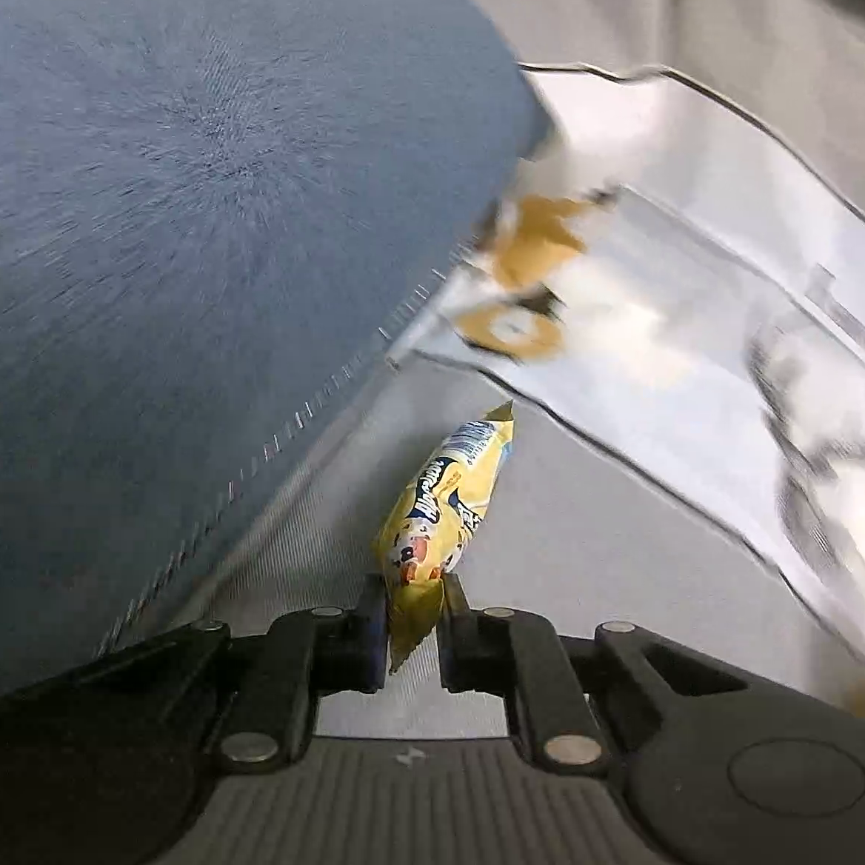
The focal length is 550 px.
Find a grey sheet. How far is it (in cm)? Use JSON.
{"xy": [578, 552], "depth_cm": 23.1}
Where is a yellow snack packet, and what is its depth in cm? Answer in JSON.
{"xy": [441, 515], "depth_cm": 14.9}
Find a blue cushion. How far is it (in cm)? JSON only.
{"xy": [134, 256], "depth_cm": 8.4}
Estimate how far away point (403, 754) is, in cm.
6.0
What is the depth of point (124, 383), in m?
0.09
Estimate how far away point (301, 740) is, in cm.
6.2
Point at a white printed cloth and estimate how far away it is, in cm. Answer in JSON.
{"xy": [689, 345], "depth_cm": 35.5}
